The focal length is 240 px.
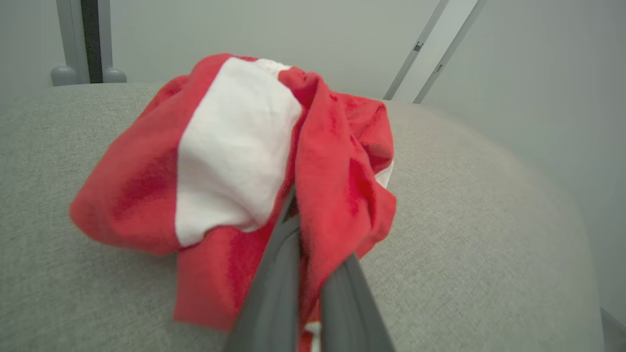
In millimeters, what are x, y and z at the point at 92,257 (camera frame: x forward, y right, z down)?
(117, -110, 42)

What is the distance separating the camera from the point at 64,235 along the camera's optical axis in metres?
0.121

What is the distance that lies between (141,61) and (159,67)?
3.5 cm

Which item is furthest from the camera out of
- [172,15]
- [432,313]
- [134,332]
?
[172,15]

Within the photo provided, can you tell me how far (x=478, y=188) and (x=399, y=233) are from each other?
0.200 m

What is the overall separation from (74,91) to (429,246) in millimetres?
360

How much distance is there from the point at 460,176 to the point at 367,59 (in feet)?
2.383

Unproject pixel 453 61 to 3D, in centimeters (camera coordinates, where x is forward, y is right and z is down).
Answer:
(101.8, 62.2, -49.5)

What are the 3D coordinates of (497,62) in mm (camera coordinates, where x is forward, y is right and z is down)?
(866, 704, -424)

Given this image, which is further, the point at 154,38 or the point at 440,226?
the point at 154,38

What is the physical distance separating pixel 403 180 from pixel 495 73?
37.37 inches

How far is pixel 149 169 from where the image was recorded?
0.089 meters

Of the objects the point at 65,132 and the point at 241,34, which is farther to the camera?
the point at 241,34

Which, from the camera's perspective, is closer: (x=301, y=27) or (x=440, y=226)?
(x=440, y=226)

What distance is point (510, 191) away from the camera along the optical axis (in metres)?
0.364

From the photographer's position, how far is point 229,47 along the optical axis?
57.4 cm

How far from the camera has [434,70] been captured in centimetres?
107.5

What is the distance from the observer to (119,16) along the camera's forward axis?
417 millimetres

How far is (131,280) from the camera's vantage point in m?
0.114

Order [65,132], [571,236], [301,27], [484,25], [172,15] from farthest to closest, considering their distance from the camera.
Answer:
[484,25]
[301,27]
[172,15]
[571,236]
[65,132]

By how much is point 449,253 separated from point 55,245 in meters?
0.261

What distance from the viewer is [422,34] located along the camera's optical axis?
0.989 m

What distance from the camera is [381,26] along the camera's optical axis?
829 mm
